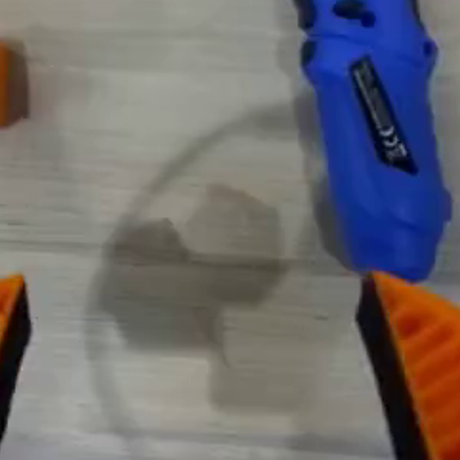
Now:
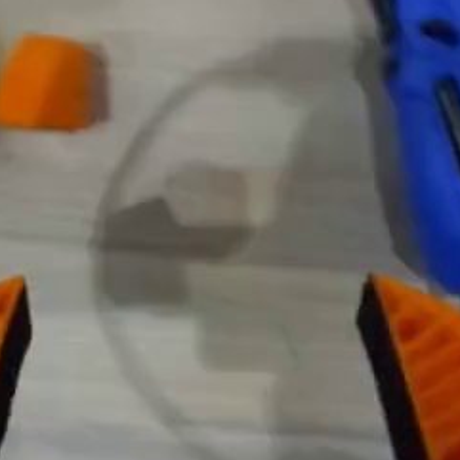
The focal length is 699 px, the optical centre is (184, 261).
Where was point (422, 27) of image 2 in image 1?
[336, 8]
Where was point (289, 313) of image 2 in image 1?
[221, 316]
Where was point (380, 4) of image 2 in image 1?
out of view
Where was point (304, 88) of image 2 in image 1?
[228, 80]
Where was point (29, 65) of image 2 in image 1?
out of view
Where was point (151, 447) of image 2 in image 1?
out of view
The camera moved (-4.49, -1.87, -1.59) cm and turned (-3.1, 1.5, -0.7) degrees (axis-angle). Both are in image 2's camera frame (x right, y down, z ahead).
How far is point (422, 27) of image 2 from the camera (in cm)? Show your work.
Match in image 1: (336, 8)
Lens distortion: small
Without the rotation = (336, 8) rotated by (3.1, -1.5, 0.7) degrees = (323, -32)
Parallax in x = 323 - 422 = -99 px
Pixels from centre = 323 - 184 = 139 px
Depth = (focal length * move right - pixels from centre * move ahead) / parallax = (699 * (-4.49) - 139 * (-1.59)) / (-99) = (-3138.51 - (-221.01)) / (-99) = -2917.5 / (-99) = 29.5 cm
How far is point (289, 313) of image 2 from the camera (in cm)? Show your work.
Match in image 1: (221, 316)
Lens distortion: small
Without the rotation = (221, 316) rotated by (3.1, -1.5, 0.7) degrees = (202, 278)
Parallax in x = 202 - 289 = -87 px
Pixels from centre = 202 - 184 = 18 px
Depth = (focal length * move right - pixels from centre * move ahead) / parallax = (699 * (-4.49) - 18 * (-1.59)) / (-87) = (-3138.51 - (-28.62)) / (-87) = -3109.89 / (-87) = 35.7 cm
